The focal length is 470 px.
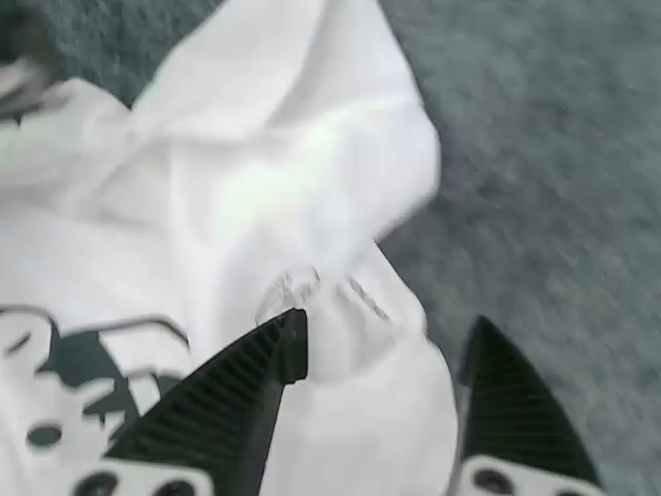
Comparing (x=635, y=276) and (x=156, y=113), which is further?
(x=635, y=276)

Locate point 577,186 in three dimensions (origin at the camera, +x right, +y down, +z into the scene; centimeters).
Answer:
(11.6, -2.6, 21.8)

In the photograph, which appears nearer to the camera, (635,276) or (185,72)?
(185,72)

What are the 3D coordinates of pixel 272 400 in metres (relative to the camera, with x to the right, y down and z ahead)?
(-0.012, 0.036, 0.109)

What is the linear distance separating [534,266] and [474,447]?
164 millimetres

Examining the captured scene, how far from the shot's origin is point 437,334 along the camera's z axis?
230 millimetres

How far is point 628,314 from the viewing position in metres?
0.239

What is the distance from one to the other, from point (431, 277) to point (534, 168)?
0.067m

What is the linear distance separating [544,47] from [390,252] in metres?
0.109

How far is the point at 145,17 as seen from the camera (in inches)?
7.48

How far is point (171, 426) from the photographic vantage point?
0.087 meters

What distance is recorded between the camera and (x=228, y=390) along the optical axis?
9.9 cm

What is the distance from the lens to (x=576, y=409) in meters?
0.250

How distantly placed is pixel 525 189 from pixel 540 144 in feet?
0.068

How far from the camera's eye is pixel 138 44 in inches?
7.54

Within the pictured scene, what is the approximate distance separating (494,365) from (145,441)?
73 mm

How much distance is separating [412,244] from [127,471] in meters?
0.163

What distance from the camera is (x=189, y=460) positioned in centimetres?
8.0

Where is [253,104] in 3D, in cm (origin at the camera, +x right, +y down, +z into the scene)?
(-2.7, -5.2, 17.5)

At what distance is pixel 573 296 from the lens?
232 millimetres
